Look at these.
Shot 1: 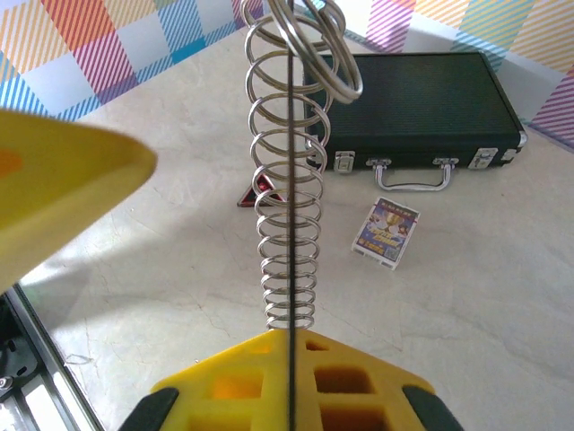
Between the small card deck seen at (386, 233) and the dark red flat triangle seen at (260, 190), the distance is seven inches.
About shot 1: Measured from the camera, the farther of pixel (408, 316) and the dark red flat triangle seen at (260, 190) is the dark red flat triangle seen at (260, 190).
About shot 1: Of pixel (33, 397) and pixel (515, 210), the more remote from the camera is pixel (515, 210).
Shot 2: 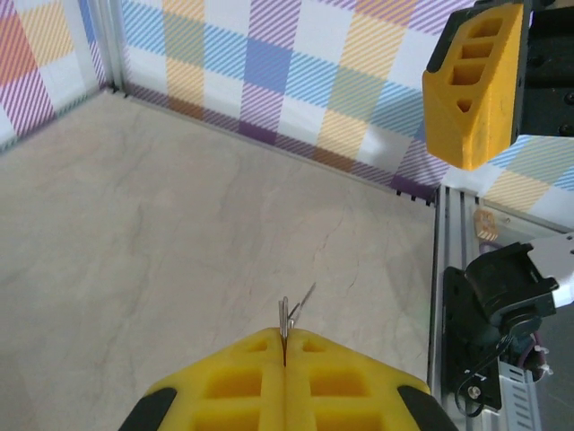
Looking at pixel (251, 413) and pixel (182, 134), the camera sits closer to pixel (251, 413).
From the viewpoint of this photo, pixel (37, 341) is fifteen inches away.
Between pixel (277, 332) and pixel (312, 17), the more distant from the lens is pixel (312, 17).
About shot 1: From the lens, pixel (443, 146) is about nineteen inches away.
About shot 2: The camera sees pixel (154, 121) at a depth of twenty-seven inches.
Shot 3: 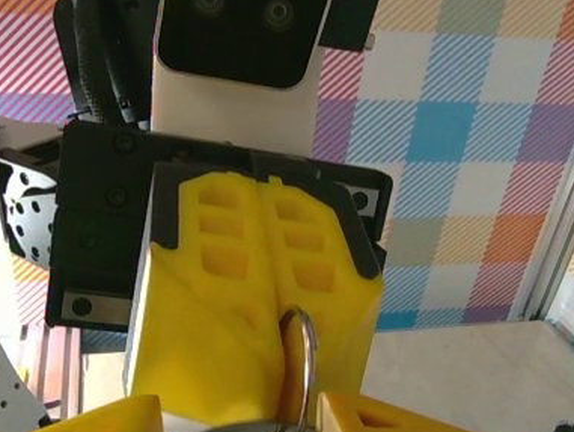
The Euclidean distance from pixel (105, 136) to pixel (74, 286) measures two inches.
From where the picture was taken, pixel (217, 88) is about seven inches away.
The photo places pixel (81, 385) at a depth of twenty-nine inches.
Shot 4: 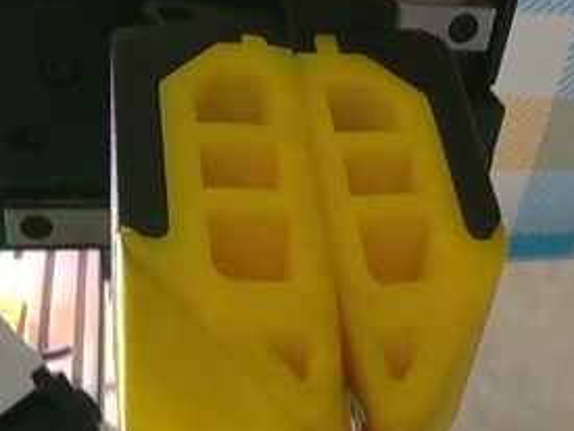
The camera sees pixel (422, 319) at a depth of four inches.
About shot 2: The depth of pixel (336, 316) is eighteen inches.
